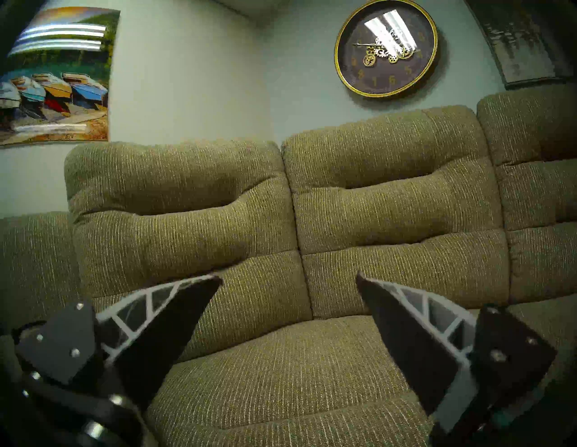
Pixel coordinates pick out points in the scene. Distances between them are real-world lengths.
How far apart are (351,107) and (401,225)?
0.961m

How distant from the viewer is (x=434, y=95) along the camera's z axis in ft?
3.193

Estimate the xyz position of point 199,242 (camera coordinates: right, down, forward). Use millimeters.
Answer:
(-239, 64, 600)

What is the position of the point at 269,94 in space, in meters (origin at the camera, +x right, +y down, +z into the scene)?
(-0.124, -1.009, 1.702)

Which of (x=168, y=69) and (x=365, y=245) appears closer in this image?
(x=365, y=245)

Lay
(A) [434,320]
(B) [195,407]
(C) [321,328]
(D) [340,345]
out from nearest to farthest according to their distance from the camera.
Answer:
(A) [434,320], (B) [195,407], (D) [340,345], (C) [321,328]

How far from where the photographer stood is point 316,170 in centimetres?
75.2

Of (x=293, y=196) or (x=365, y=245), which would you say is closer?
(x=365, y=245)

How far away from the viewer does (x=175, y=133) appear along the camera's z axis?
3.708ft

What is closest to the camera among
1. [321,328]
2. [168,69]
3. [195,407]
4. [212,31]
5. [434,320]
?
[434,320]

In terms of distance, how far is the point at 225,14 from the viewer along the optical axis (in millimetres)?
1413

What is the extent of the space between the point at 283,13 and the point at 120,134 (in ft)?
5.090

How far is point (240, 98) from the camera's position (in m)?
1.470

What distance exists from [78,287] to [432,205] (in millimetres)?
1044

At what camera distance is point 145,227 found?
56.9 centimetres

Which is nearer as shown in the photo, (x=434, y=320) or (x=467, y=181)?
(x=434, y=320)

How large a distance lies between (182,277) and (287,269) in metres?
0.300

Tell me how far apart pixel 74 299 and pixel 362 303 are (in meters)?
0.811

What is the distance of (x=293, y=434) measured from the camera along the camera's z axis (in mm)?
243

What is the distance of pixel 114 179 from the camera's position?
1.831 ft

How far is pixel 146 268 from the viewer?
1.779ft

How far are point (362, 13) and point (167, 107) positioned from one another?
1.228 meters

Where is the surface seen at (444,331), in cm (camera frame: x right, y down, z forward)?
(5.3, 3.8, 6.4)
